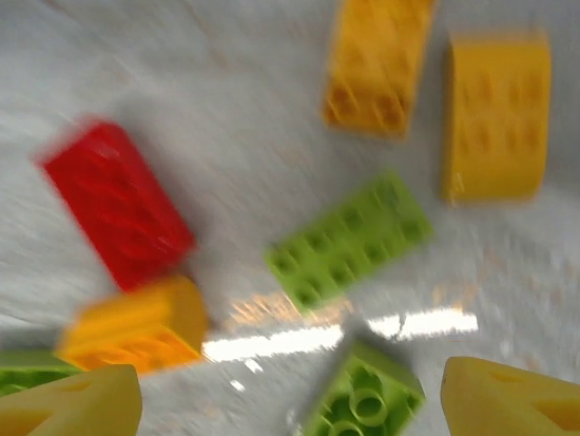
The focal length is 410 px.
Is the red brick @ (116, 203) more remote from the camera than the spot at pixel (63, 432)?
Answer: yes
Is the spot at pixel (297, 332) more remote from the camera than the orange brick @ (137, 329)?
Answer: yes
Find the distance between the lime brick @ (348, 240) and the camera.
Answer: 0.162 meters from the camera.
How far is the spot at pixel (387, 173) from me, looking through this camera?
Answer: Close to 0.159 meters.
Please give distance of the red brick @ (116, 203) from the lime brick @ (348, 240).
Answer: Close to 0.093 meters.
